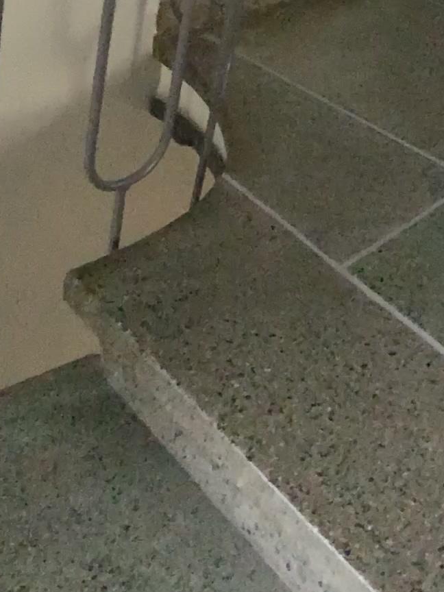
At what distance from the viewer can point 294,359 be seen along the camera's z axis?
142 cm

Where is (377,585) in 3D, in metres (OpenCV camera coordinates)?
(0.16, 0.29, 1.16)

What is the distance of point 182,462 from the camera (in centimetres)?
145

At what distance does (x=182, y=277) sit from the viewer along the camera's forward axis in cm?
152

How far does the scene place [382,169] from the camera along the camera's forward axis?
185 cm

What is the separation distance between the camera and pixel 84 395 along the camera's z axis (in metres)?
1.55

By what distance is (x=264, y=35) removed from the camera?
2.21 metres

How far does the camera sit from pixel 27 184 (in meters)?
2.12

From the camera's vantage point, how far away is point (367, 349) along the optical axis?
146 cm

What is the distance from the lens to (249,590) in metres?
1.34

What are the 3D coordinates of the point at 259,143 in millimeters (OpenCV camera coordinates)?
(63, -260, 1851)
